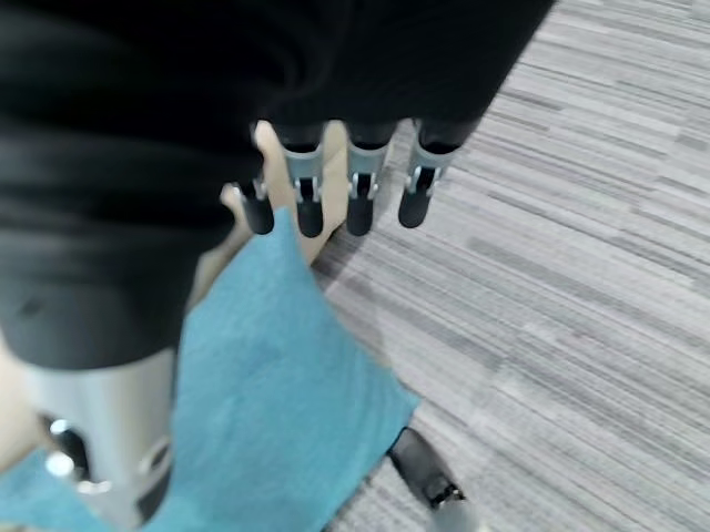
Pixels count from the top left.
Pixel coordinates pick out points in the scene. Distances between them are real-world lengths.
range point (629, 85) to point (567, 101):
0.133 meters
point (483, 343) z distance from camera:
0.549 meters
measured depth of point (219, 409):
0.308 meters
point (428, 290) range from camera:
0.600 meters
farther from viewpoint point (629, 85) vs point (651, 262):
point (629, 85)
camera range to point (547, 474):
0.465 meters
